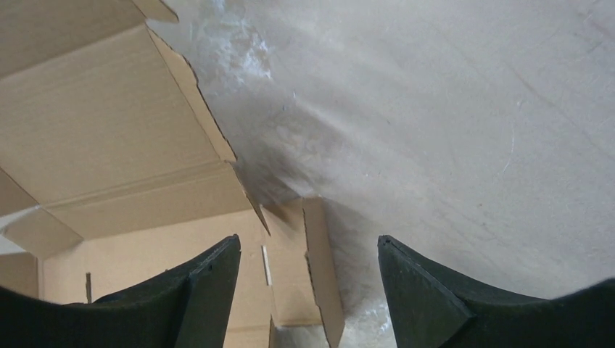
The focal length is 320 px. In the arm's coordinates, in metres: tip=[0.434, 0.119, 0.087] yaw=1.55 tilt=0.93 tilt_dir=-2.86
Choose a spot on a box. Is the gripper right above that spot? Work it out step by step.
Box: at (122, 193)
Where the gripper would land: (349, 243)
Gap right in the picture ≈ -0.164 m
Gap up in the picture ≈ 0.037 m
Picture right, in the arm's axes = (cos(yaw), sin(yaw)) = (cos(1.55), sin(1.55)) = (0.021, 1.000)
Picture up, in the arm's axes = (-sin(yaw), cos(yaw)) = (-1.000, 0.021)
Move = gap right × picture right + gap up × picture up = -0.164 × (0.021, 1.000) + 0.037 × (-1.000, 0.021) = (-0.040, -0.163) m
Target = tip + move = (0.434, 0.119) + (-0.040, -0.163) = (0.394, -0.044) m
Length of the move = √((-0.040)² + (-0.163)²) = 0.168 m
Lined up (within 0.02 m)? 0.168 ≥ 0.02, so no
